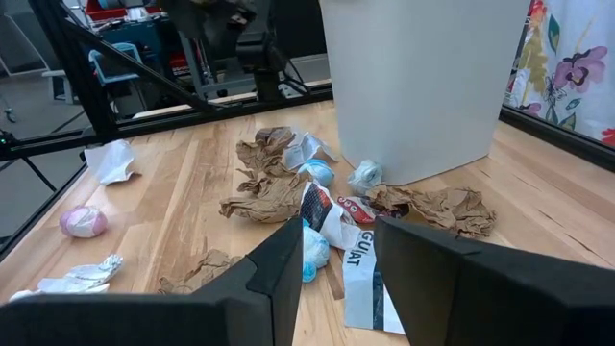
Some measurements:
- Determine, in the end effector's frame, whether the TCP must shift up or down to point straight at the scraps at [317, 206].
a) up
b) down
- b) down
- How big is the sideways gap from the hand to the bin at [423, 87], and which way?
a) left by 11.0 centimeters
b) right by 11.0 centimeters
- b) right by 11.0 centimeters
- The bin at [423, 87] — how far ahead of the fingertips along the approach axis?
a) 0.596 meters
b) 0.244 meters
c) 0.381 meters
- b) 0.244 meters
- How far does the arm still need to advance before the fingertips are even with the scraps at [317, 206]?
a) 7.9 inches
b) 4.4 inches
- a) 7.9 inches
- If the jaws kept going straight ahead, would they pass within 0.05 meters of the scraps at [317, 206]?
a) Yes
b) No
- b) No
